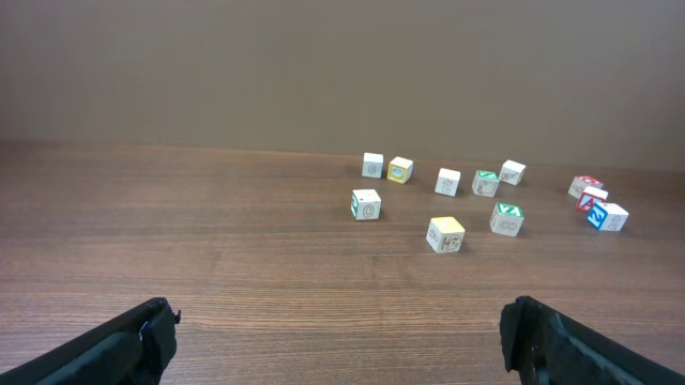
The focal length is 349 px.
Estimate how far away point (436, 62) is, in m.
0.564
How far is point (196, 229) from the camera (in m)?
0.402
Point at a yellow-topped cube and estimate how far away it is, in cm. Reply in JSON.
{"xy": [447, 233], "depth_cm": 39.1}
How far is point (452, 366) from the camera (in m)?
0.277
